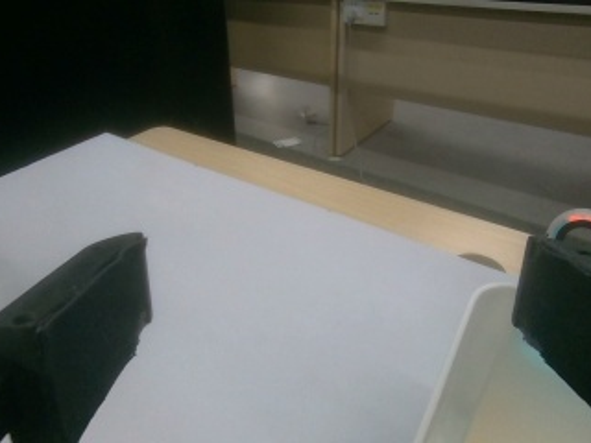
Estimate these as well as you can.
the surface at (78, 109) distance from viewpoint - 107cm
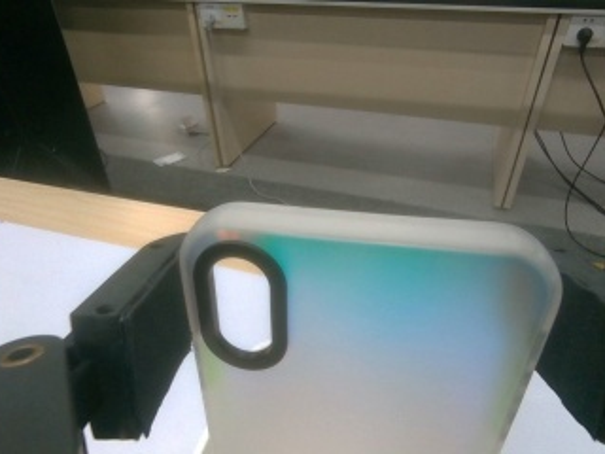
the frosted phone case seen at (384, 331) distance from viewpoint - 8cm
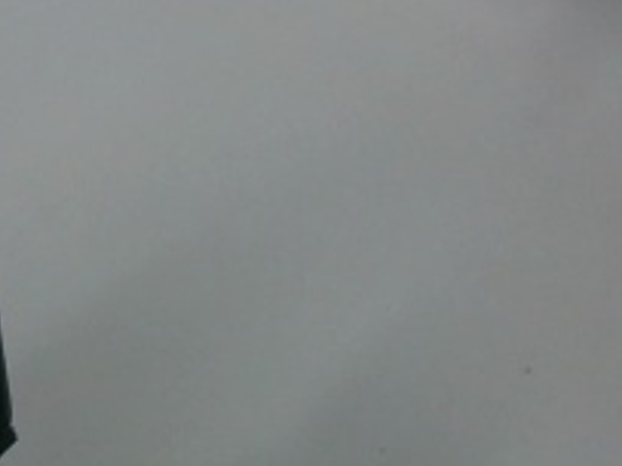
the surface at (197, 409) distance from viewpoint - 20cm
